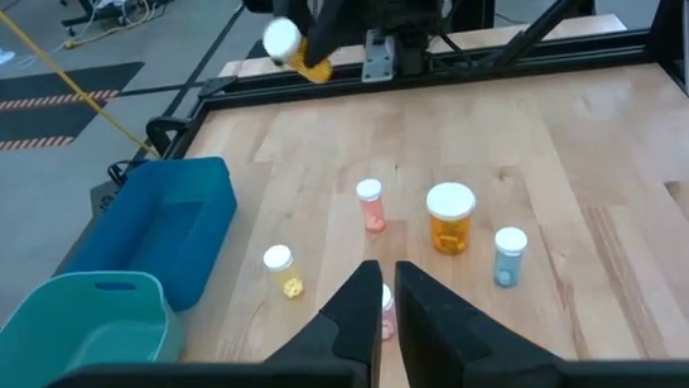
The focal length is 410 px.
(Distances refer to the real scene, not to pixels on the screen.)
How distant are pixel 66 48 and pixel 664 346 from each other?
4.50m

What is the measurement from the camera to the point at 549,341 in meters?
0.34

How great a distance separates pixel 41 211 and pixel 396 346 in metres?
2.29

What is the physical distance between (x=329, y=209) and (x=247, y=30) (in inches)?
120.37

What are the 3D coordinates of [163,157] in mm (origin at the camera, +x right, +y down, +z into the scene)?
(-274, -55, 624)

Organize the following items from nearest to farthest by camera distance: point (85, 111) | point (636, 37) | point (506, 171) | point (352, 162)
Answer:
1. point (506, 171)
2. point (352, 162)
3. point (636, 37)
4. point (85, 111)

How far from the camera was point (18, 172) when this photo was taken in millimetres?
2344

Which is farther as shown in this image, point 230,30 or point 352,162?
point 230,30

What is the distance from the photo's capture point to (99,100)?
2.82m

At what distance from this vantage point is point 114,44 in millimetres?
3511

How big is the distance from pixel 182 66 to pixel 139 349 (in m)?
2.92

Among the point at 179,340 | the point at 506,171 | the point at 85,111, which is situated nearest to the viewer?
the point at 179,340

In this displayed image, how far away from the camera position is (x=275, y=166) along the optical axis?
0.59m

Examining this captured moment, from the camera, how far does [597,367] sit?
0.04 metres

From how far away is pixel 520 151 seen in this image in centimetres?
51.8

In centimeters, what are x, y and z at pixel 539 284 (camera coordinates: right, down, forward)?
(18.6, 8.7, 38.1)

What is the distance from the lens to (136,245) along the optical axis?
1.677ft

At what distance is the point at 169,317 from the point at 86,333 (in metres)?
0.13

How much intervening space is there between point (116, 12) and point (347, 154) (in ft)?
13.63

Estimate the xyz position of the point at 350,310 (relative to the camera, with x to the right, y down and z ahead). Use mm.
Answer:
(1, 22, 75)

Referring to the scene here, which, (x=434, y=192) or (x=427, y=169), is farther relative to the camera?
(x=427, y=169)

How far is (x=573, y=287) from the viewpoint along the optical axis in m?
0.37

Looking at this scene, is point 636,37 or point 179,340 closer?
point 179,340
